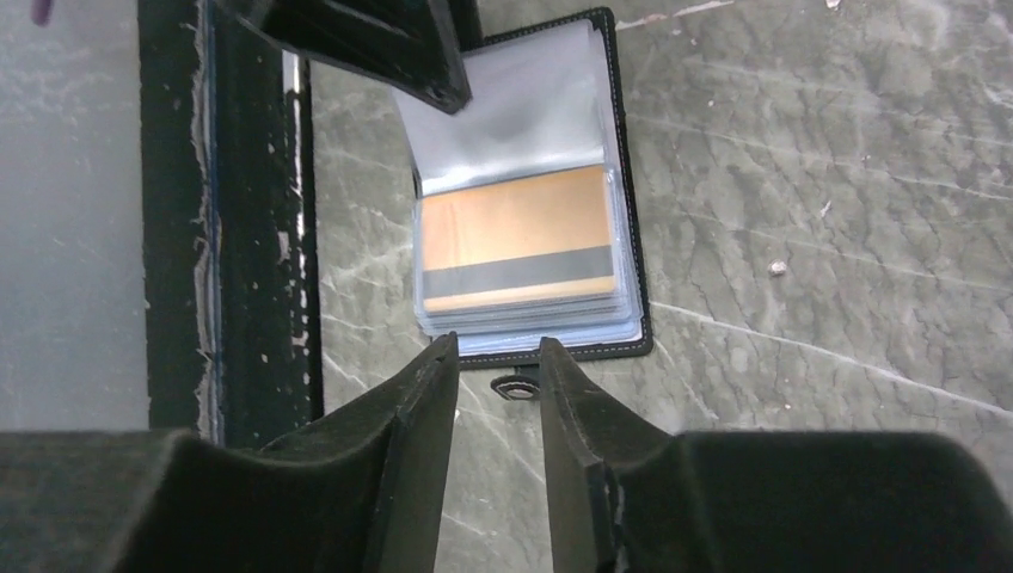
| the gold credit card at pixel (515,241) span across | 0.052m |
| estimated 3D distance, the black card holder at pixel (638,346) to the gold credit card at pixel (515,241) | 0.069m |
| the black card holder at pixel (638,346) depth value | 0.223m |
